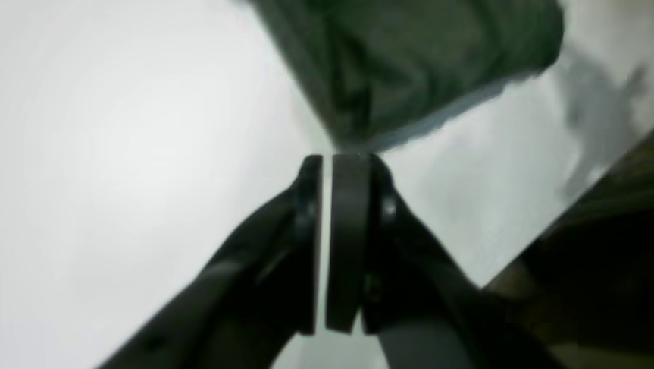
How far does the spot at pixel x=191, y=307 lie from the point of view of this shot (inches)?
2.6in
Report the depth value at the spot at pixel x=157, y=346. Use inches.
2.3in
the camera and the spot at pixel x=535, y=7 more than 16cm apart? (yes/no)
Yes
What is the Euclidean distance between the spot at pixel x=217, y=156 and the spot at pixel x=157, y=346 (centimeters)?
14.8cm
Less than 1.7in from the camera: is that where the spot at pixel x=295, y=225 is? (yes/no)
No
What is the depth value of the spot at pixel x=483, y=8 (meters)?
0.243m
